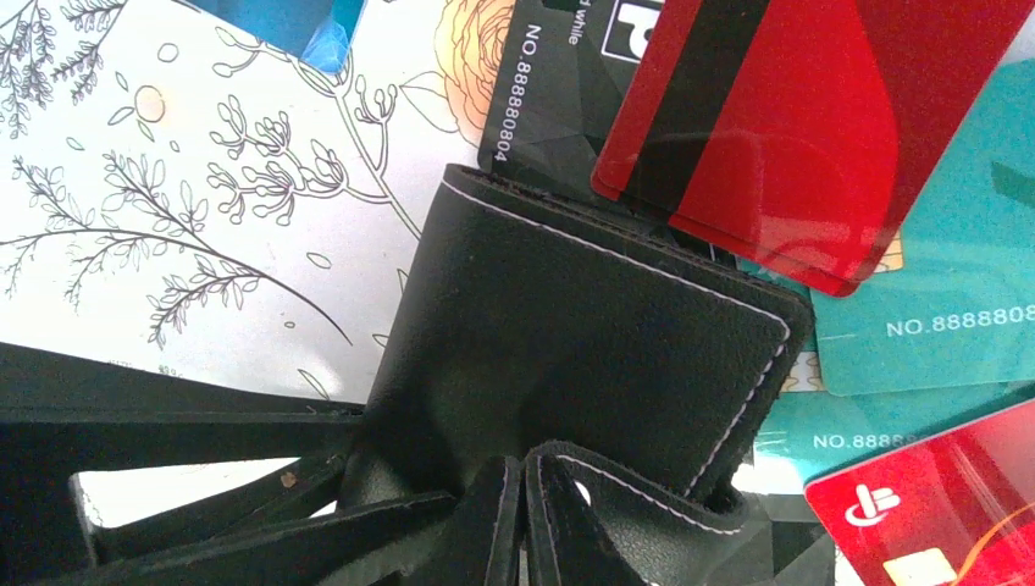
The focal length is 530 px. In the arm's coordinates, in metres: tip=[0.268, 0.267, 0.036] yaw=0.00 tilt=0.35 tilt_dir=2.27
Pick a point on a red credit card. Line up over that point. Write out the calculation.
Red credit card: at (800, 100)
Spot straight below the gripper: (557, 426)
Offset right in the picture ≈ 0.046 m
Offset up in the picture ≈ 0.068 m
Picture right, in the arm's axes = (cos(yaw), sin(yaw)) = (cos(0.00), sin(0.00)) = (1.000, 0.000)
Picture up, in the arm's axes = (-sin(yaw), cos(yaw)) = (0.000, 1.000)
Move = offset right · picture right + offset up · picture up = 0.046 · (1.000, 0.000) + 0.068 · (0.000, 1.000) = (0.046, 0.068) m
Target = tip + move = (0.268, 0.267) + (0.046, 0.068) = (0.314, 0.335) m
Distance to move = √(0.046² + 0.068²) = 0.082 m
Lined up already (within 0.02 m)? 0.082 ≥ 0.02, so no
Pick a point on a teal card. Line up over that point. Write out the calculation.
Teal card: at (933, 330)
Spot straight below the gripper: (557, 426)
Offset right in the picture ≈ 0.071 m
Offset up in the picture ≈ 0.026 m
Picture right, in the arm's axes = (cos(yaw), sin(yaw)) = (cos(0.00), sin(0.00)) = (1.000, 0.000)
Picture up, in the arm's axes = (-sin(yaw), cos(yaw)) = (0.000, 1.000)
Move = offset right · picture right + offset up · picture up = 0.071 · (1.000, 0.000) + 0.026 · (0.000, 1.000) = (0.071, 0.026) m
Target = tip + move = (0.268, 0.267) + (0.071, 0.026) = (0.339, 0.293) m
Distance to move = √(0.071² + 0.026²) = 0.076 m
Lined up already (within 0.02 m)? 0.076 ≥ 0.02, so no
